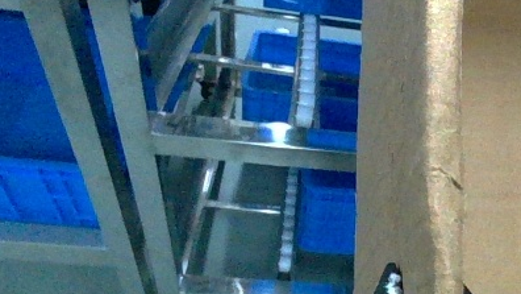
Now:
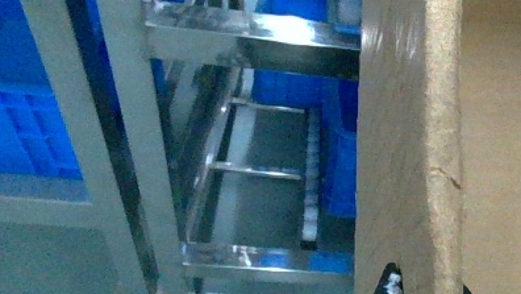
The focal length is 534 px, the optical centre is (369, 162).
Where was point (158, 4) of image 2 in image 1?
[160, 114]
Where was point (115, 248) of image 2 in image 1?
[124, 281]
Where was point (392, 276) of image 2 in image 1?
on the gripper
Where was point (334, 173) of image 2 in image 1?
[305, 216]
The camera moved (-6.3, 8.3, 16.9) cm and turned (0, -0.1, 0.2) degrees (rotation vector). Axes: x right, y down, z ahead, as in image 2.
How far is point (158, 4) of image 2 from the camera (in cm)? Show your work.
Same point in image 1: (160, 114)
Lens distortion: small
Without the rotation = (160, 114) rotated by (0, 0.1, -0.2) degrees = (161, 115)
Shift in y = 115 - 4 = 111 px
Pixels from centre = 115 - 162 = -47 px
Depth = (focal length * move down - pixels from centre * move ahead) / shift = (534 * 8.3 - (-47) * 16.9) / 111 = (4432.2 - (-794.3)) / 111 = 5226.5 / 111 = 47.1 cm
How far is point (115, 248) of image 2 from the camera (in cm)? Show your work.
Same point in image 1: (124, 281)
Lens distortion: small
Without the rotation = (124, 281) rotated by (0, 0.1, -0.2) degrees = (126, 282)
Shift in y = 282 - 248 = 34 px
Pixels from centre = 282 - 162 = 120 px
Depth = (focal length * move down - pixels from centre * move ahead) / shift = (534 * 8.3 - 120 * 16.9) / 34 = (4432.2 - 2028) / 34 = 2404.2 / 34 = 70.7 cm
